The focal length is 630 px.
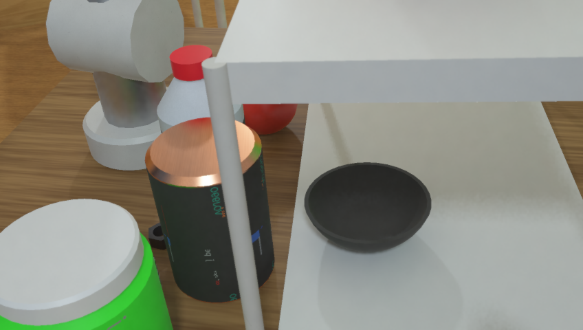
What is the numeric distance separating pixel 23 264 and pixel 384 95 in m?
0.20

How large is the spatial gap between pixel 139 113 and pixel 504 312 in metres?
0.34

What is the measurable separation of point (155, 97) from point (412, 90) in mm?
375

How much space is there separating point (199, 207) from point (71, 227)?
0.249 ft

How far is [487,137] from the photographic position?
54.6cm

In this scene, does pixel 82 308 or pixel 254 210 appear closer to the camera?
pixel 82 308

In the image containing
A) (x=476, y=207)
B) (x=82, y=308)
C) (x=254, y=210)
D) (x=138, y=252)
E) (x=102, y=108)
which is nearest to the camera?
(x=82, y=308)

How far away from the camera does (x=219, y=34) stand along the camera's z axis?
0.79 m

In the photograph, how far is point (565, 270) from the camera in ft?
1.38

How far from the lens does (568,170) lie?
504 mm

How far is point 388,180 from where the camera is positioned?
0.48 m

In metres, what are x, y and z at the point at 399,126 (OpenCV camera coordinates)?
(0.097, -0.035, 0.570)

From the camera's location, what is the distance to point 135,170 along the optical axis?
566 millimetres

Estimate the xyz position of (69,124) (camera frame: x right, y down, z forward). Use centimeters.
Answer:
(-22.5, -4.1, 64.3)

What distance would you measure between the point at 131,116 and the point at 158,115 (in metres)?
0.10

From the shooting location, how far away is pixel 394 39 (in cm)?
22.9

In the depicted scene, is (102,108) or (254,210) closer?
(254,210)

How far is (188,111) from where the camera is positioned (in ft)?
1.47

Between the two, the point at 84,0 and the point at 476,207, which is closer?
the point at 476,207

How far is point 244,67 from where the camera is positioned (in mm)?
224

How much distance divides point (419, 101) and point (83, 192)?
39.7 centimetres

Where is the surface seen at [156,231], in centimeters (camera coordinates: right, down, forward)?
(-10.5, 5.2, 49.3)

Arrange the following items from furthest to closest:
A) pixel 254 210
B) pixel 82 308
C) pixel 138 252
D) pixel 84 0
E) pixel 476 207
pixel 84 0 → pixel 476 207 → pixel 254 210 → pixel 138 252 → pixel 82 308
